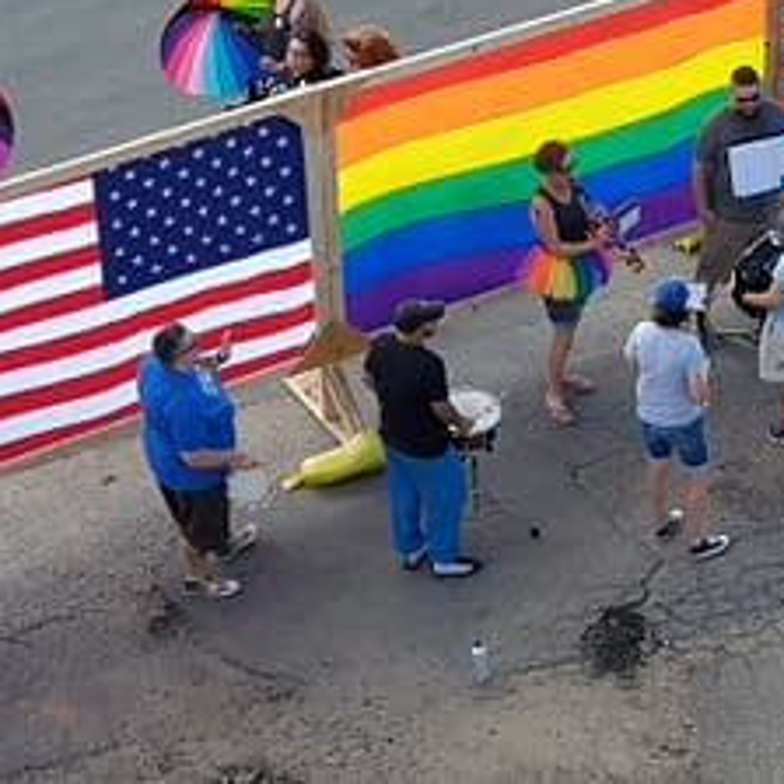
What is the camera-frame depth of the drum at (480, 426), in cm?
1180.1
